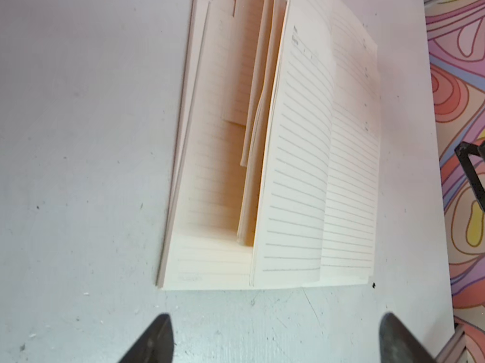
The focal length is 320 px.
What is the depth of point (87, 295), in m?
0.186
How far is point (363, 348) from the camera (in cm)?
39.8
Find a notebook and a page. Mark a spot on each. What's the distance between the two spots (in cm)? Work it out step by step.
Notebook: at (276, 164), depth ≈ 24.1 cm
Page: at (298, 137), depth ≈ 26.6 cm
Difference in the image plane ≈ 2.8 cm
Depth difference = 26.6 - 24.1 = 2.5 cm
Straight-line distance = √(difference in the image plane² + depth difference²) = √(2.8² + 2.5²) = 3.8 cm
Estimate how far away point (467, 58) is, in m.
0.732
